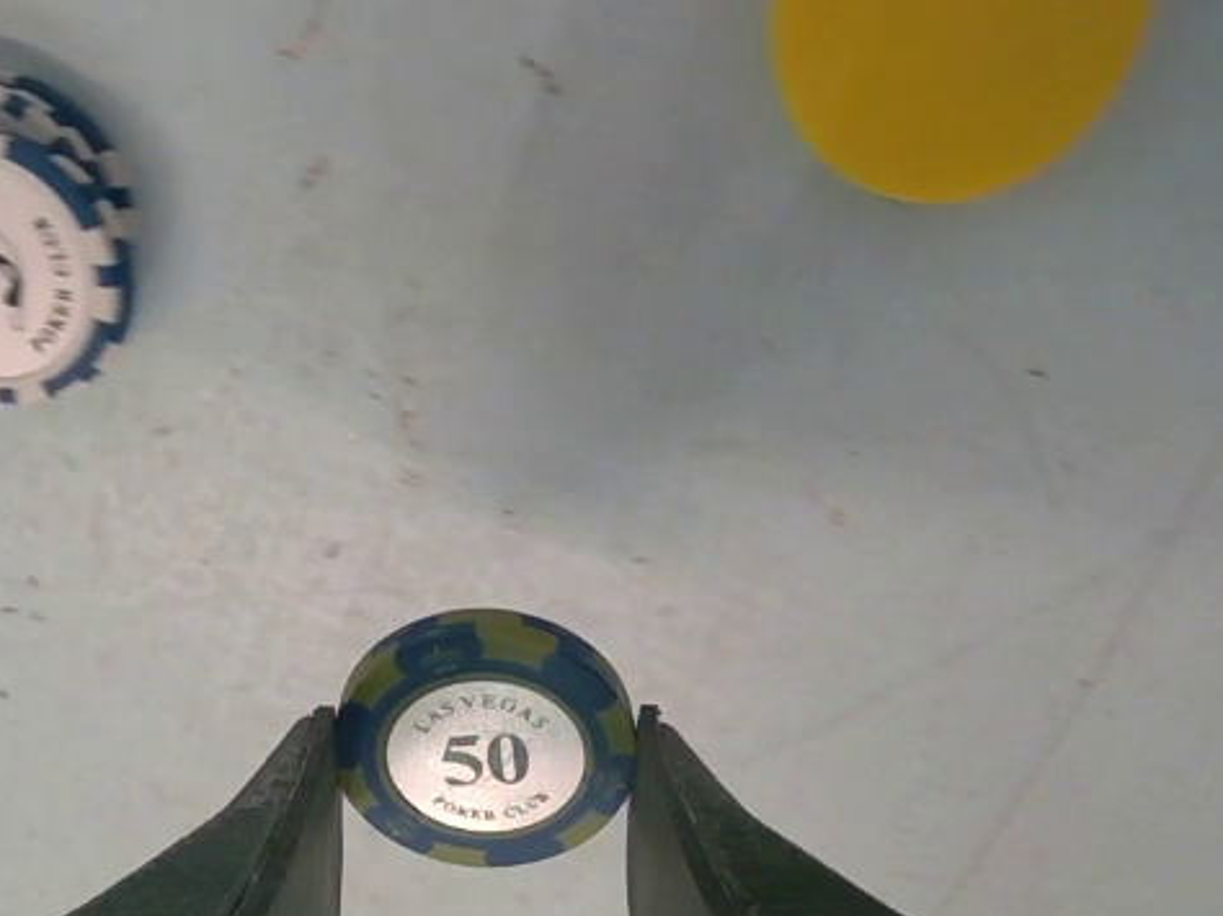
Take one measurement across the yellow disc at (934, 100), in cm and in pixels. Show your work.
Real span ≈ 4.4 cm
Endpoints: (785, 100), (1108, 100)
Span in pixels = 1108 − 785 = 323 px
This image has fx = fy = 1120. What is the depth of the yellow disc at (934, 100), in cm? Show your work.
Distance = focal length × real span / span in pixels = 1120 × 4.4 / 323 = 15.3 cm
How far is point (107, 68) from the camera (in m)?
0.167
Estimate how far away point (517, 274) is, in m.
0.175
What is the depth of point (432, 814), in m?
0.149
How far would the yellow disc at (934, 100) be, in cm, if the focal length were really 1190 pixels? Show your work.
Distance = focal length × real span / span in pixels = 1190 × 4.4 / 323 = 16.2 cm
